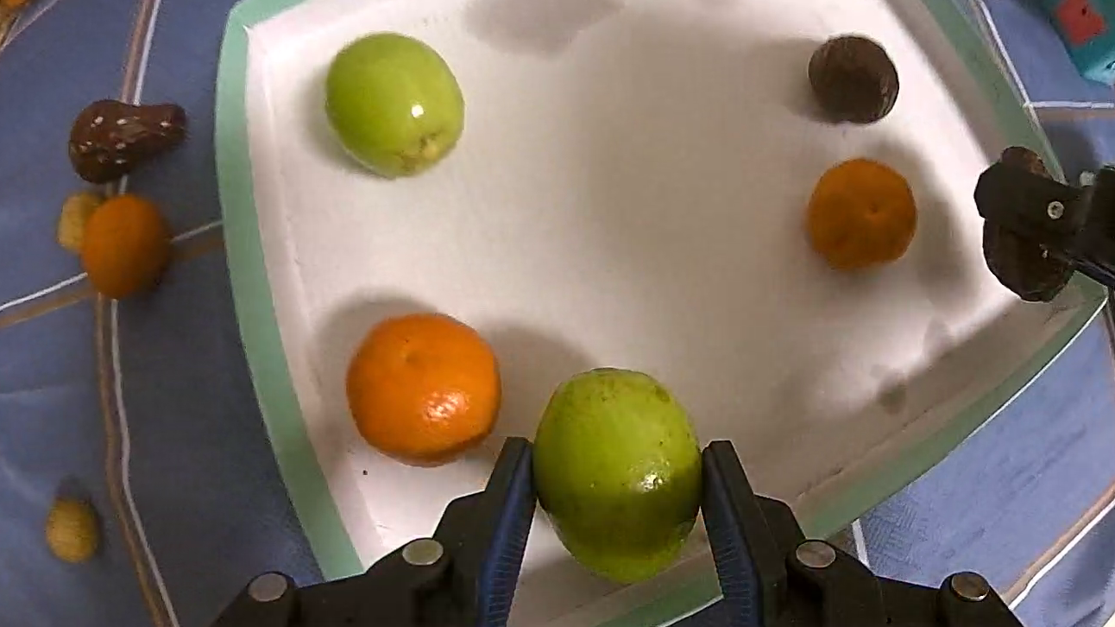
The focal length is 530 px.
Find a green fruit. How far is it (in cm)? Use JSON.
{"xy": [614, 462], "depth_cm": 9.8}
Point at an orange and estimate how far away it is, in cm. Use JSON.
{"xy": [423, 384], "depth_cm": 11.0}
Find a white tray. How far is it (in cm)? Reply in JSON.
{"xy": [614, 213], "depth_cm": 15.6}
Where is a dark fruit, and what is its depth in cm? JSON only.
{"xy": [854, 80], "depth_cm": 15.1}
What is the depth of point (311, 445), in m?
0.119
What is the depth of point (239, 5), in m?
0.126
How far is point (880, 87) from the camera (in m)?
0.150
